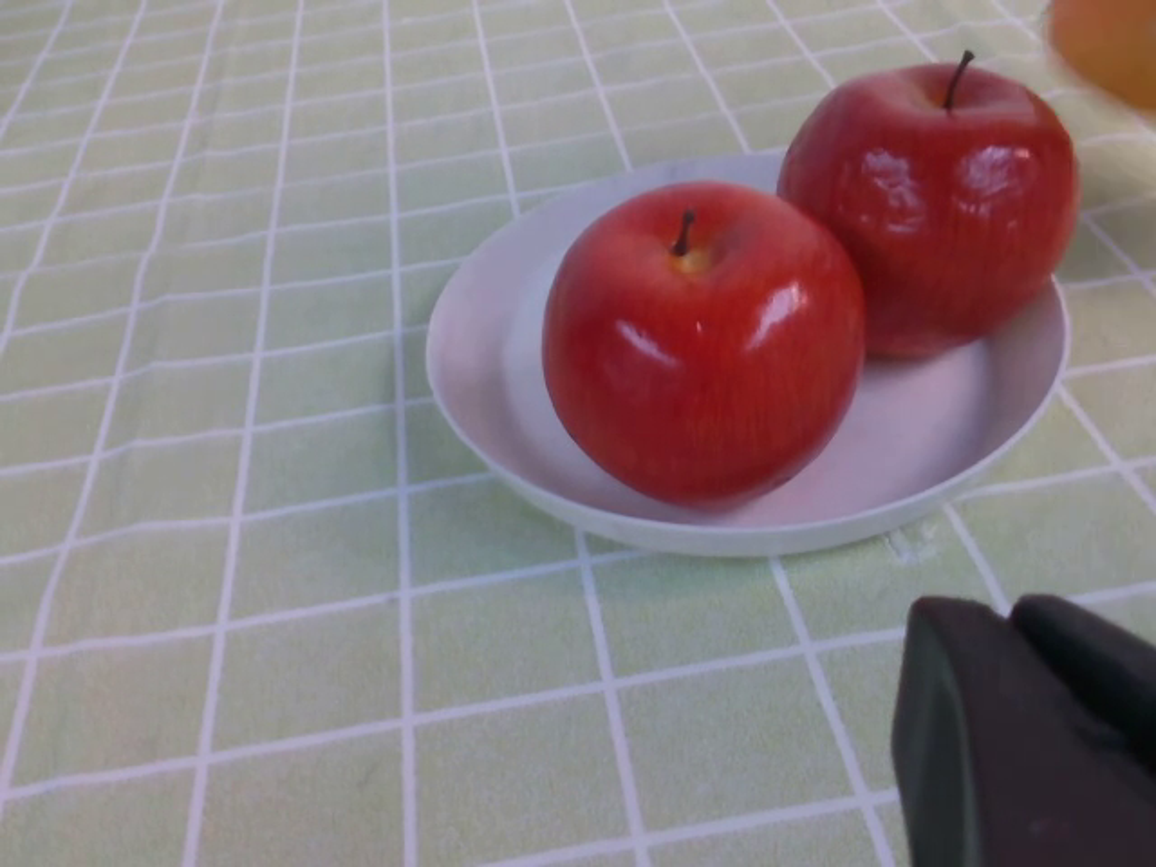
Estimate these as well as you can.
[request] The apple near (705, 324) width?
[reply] Approximately 7.8 centimetres
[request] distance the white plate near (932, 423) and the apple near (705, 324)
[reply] Approximately 9.9 centimetres
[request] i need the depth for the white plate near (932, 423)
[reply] Approximately 30.9 centimetres
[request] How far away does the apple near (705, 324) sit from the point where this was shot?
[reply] Approximately 24.4 centimetres
